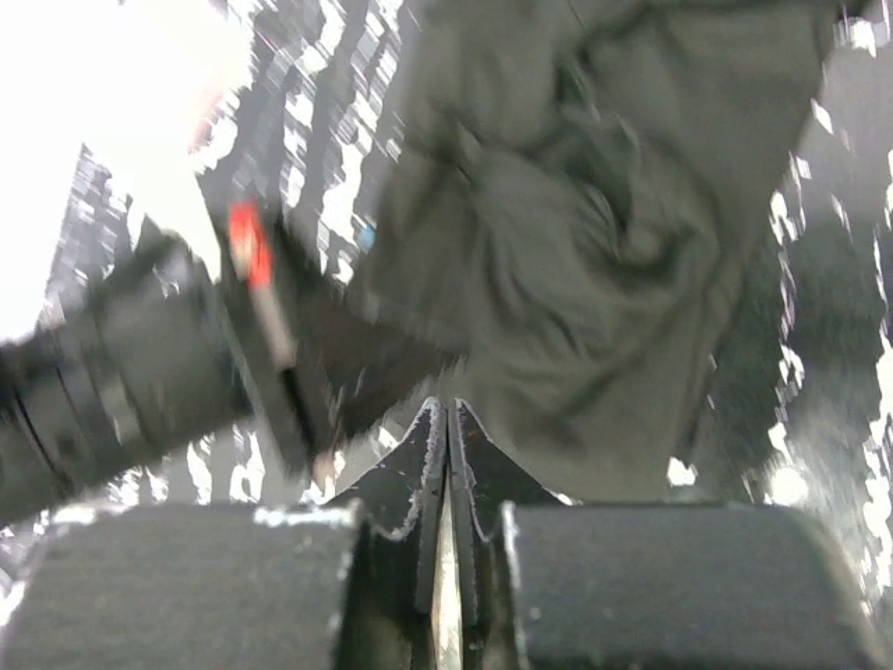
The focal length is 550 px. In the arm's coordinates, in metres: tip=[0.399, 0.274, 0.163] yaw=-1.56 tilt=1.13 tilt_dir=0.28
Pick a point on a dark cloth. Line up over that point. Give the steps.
Dark cloth: pixel (588, 173)
Where the gripper would land: (596, 426)
Gap right in the image ~ 0.004 m
Gap up in the image ~ 0.136 m
Image right, in the arm's axes = (cos(yaw), sin(yaw)) = (cos(-1.56), sin(-1.56)) = (0.011, -1.000)
Image up, in the arm's axes = (-sin(yaw), cos(yaw)) = (1.000, 0.011)
Move = gap right * image right + gap up * image up = 0.004 * (0.011, -1.000) + 0.136 * (1.000, 0.011) = (0.136, -0.003) m
Target = tip + move = (0.399, 0.274) + (0.136, -0.003) = (0.535, 0.271) m
Length of the move = sqrt(0.136**2 + (-0.003)**2) = 0.136 m
Lined up before moving (within 0.02 m)? 0.136 >= 0.02, so no
